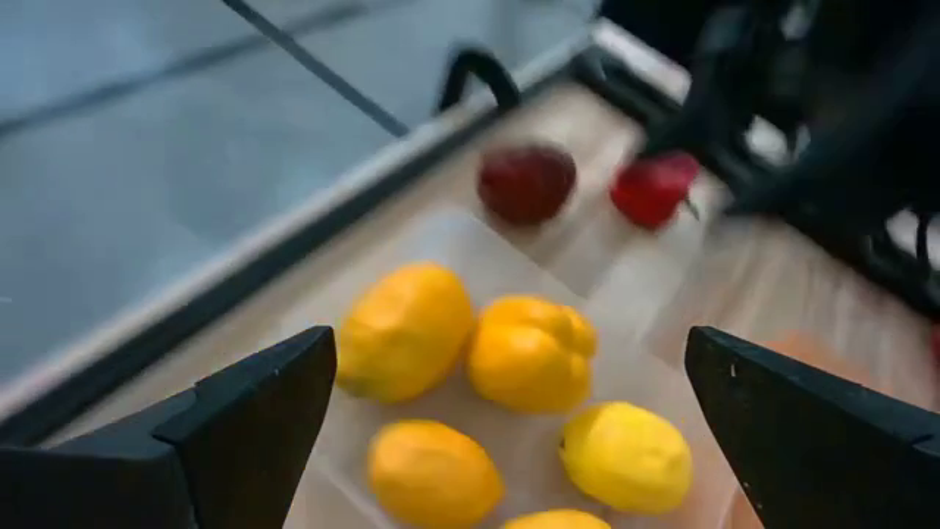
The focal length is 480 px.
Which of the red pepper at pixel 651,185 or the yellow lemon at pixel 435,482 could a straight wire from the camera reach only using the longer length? the red pepper
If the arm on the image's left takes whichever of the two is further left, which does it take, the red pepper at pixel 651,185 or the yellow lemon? the yellow lemon
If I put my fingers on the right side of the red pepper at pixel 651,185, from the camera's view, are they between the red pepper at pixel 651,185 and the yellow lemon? no
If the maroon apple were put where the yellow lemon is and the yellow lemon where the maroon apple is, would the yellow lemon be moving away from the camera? yes
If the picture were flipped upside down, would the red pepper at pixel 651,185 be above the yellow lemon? no
